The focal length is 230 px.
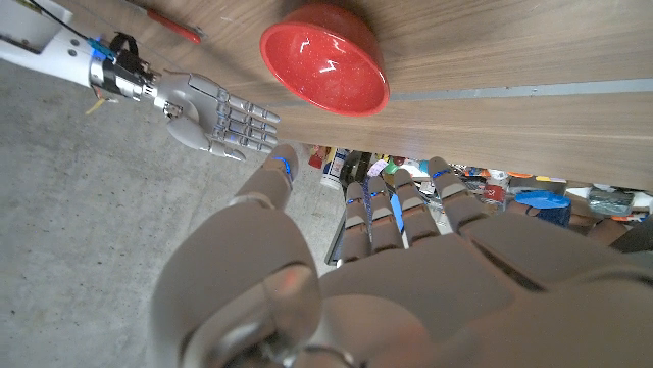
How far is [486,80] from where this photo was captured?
26.2cm

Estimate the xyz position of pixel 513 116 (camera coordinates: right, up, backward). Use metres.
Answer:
(0.249, 0.097, -0.302)

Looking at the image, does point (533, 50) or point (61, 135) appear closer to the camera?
point (533, 50)

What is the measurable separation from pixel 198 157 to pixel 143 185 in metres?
0.194

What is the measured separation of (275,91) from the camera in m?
0.499

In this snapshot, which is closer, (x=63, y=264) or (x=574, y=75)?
(x=574, y=75)

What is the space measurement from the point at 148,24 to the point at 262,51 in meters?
0.335

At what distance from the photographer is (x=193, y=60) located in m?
0.508

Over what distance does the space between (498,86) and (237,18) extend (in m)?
0.348

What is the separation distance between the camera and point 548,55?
20.8cm

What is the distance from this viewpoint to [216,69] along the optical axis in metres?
0.506

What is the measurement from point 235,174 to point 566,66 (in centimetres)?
100.4

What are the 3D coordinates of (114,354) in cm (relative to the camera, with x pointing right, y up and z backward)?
(-74.8, -51.2, -79.5)

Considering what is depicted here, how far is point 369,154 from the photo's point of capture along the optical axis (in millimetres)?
760

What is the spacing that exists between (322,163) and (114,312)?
98.4cm

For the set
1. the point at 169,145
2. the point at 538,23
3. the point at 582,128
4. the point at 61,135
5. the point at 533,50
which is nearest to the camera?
the point at 538,23

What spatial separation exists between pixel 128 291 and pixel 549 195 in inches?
54.91

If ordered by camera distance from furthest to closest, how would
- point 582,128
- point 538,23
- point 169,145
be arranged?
1. point 169,145
2. point 582,128
3. point 538,23

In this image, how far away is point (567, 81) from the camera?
0.742ft

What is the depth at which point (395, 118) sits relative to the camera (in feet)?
1.386

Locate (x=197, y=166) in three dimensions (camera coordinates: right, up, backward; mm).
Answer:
(-505, 104, -877)

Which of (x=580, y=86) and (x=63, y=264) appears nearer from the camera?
(x=580, y=86)

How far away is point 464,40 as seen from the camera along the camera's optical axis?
0.225 metres
